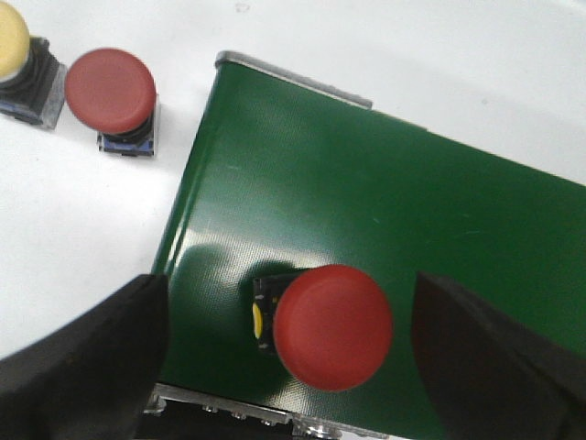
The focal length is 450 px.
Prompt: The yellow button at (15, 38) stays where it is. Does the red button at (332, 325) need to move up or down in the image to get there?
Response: up

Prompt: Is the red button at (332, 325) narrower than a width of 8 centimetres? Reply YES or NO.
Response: YES

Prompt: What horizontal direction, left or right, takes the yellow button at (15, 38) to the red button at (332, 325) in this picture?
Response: right

